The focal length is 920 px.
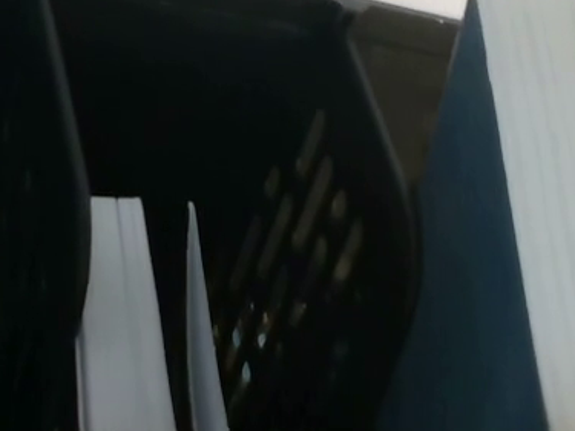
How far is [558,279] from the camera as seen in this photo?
4.27 inches

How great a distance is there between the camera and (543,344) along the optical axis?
106 millimetres

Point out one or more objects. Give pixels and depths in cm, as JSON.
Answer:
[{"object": "page block", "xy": [572, 241], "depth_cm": 11.0}]

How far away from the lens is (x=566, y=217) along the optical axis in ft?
0.365

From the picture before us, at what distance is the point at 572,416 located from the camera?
10.3 cm
